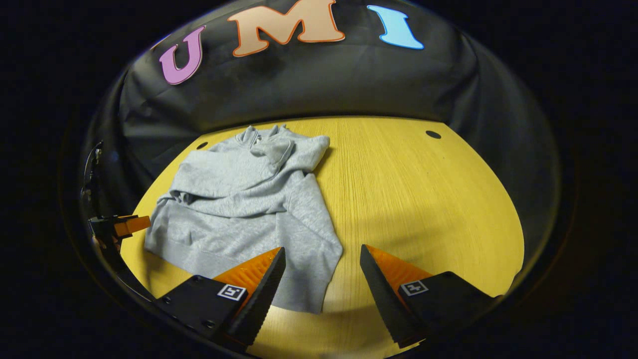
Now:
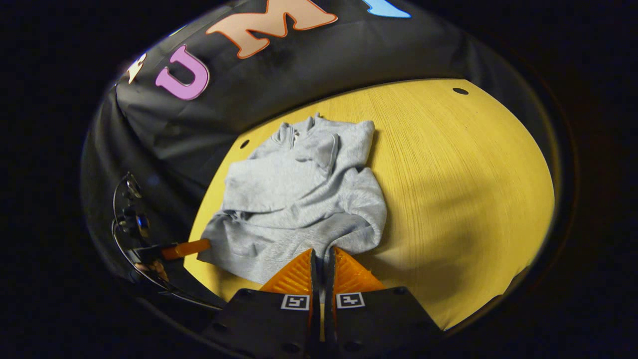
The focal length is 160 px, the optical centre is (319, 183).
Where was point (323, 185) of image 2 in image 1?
[269, 180]
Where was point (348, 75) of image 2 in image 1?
[323, 97]
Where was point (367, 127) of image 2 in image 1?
[323, 141]
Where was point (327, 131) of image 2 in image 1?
[286, 139]
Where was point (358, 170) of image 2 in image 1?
[304, 174]
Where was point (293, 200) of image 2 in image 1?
[238, 190]
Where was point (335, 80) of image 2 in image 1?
[310, 99]
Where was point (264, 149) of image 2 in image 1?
[225, 145]
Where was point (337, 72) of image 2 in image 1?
[314, 92]
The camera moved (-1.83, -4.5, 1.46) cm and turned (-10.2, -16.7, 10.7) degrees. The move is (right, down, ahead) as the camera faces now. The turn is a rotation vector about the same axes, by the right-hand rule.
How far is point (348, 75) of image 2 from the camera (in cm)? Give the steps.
In image 1: (323, 97)
Lens distortion: too large to triangulate
Depth ≈ 38.7 cm
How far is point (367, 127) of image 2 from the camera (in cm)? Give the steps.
In image 1: (323, 141)
Lens distortion: too large to triangulate
Depth ≈ 28.7 cm
